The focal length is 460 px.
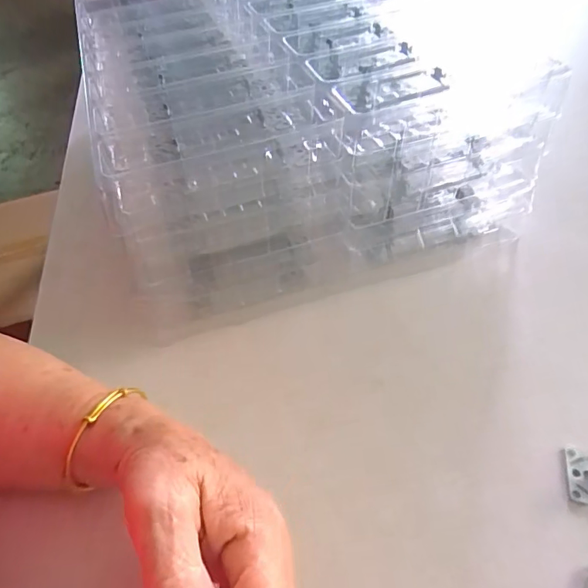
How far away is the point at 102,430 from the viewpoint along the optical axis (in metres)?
0.261

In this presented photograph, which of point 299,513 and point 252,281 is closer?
point 299,513

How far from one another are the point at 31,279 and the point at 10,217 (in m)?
0.199

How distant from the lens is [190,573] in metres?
0.187

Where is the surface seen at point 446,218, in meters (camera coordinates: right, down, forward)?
(0.128, -0.065, 0.395)

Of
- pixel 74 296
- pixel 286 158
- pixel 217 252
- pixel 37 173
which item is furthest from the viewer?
pixel 37 173

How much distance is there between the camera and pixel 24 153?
1.806m

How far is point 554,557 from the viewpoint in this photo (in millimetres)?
279

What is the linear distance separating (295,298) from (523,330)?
0.181 metres

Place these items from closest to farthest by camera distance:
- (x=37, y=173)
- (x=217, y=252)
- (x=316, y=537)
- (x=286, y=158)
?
(x=316, y=537) < (x=286, y=158) < (x=217, y=252) < (x=37, y=173)

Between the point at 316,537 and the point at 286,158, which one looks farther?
the point at 286,158

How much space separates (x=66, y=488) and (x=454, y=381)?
269 millimetres

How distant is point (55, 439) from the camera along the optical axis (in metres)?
0.270

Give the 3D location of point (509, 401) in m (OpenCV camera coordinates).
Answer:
(0.149, 0.074, 0.339)

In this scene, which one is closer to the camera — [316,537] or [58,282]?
[316,537]

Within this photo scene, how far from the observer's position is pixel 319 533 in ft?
0.961

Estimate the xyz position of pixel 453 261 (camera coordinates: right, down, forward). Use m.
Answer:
(0.140, -0.030, 0.418)

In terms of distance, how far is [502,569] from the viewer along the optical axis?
27.7 cm

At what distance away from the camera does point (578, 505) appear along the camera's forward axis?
29.4 cm

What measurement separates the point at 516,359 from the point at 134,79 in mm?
414

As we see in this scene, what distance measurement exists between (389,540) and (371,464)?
43 millimetres

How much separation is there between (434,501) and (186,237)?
24.1 cm

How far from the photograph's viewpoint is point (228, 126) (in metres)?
0.357
